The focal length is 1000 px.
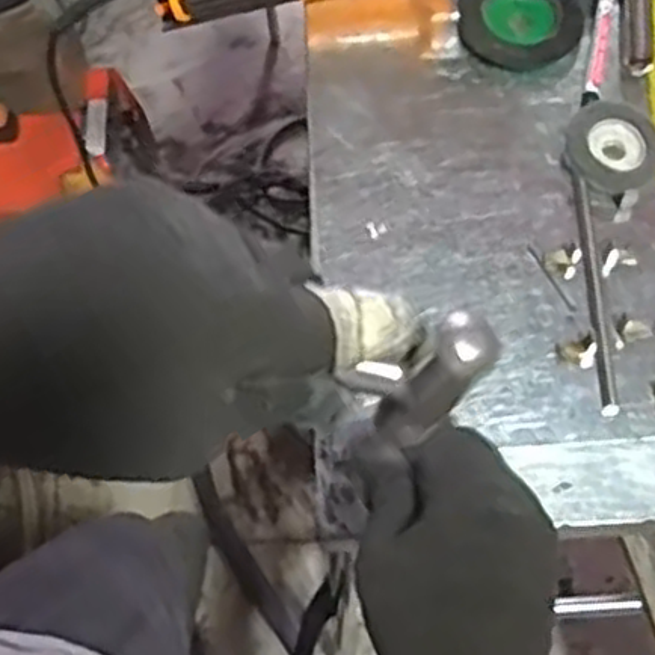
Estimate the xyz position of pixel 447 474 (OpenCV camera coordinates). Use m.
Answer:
(0.055, 0.067, 0.455)

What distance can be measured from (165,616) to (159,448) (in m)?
0.420

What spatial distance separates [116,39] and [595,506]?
1.512 m

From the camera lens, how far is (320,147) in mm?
662

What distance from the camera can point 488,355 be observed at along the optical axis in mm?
345

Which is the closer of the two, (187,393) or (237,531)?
(187,393)

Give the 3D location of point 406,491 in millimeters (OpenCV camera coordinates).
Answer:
(36, 74, 453)

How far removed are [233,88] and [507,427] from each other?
1.367 meters

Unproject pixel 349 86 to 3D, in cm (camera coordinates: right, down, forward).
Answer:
(1.5, -16.6, 68.7)

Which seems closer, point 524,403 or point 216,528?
point 524,403

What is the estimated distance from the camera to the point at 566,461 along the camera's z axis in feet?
1.857

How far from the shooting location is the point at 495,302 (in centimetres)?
60.0

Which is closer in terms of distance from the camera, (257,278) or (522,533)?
(257,278)

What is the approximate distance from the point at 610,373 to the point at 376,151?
0.688 ft

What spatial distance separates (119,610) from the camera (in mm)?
637

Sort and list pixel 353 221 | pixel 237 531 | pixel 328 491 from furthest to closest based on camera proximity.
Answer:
1. pixel 237 531
2. pixel 353 221
3. pixel 328 491

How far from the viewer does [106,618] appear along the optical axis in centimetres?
61.9

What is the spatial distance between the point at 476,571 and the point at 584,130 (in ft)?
1.085

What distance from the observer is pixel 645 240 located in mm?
619

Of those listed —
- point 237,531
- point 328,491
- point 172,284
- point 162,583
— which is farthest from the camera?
point 237,531

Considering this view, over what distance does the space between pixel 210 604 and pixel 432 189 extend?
971mm

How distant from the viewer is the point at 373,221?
63.5cm

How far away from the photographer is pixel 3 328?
0.310 m
